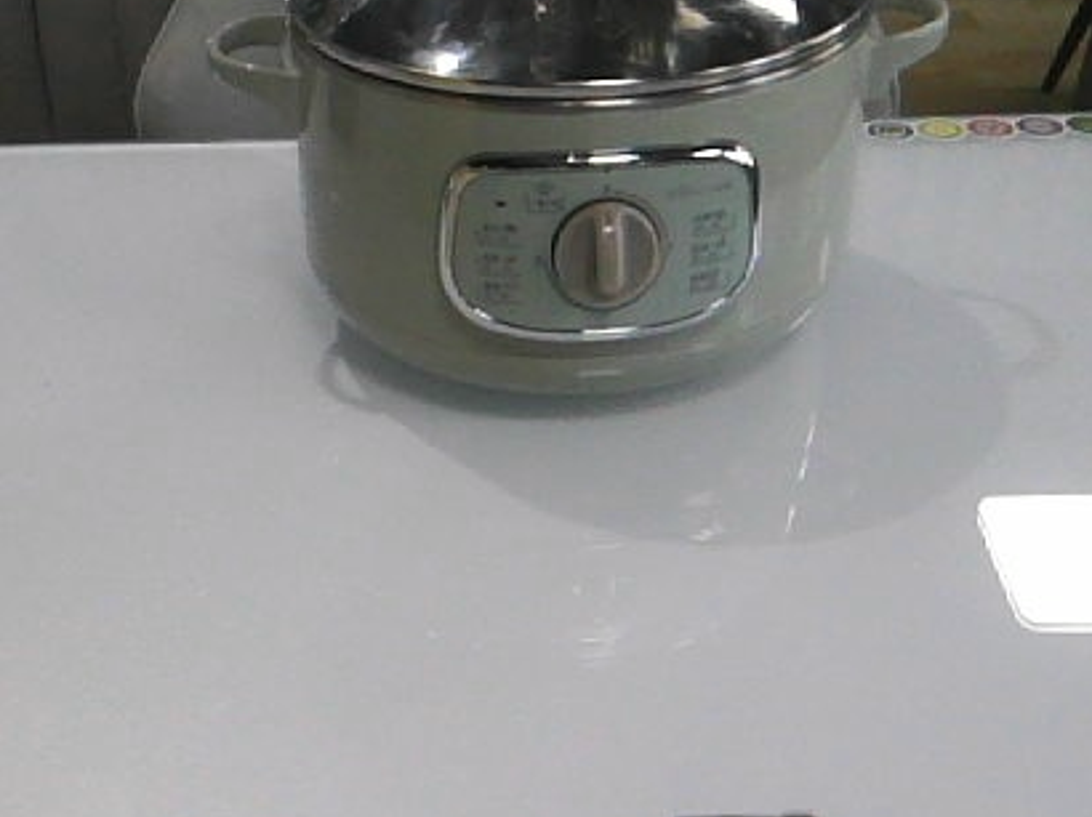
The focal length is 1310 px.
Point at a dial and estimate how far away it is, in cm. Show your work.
Pixel: (605, 256)
Edge pixels: (552, 252), (661, 252)
Apparent size = 661 − 552 = 109 px
Actual size ≈ 4.0 cm
Distance from the camera = focal length × actual size ÷ apparent size = 1310 × 4.0 ÷ 109 = 48.1 cm
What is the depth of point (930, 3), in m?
0.56
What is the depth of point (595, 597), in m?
0.47
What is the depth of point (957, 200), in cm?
69.6
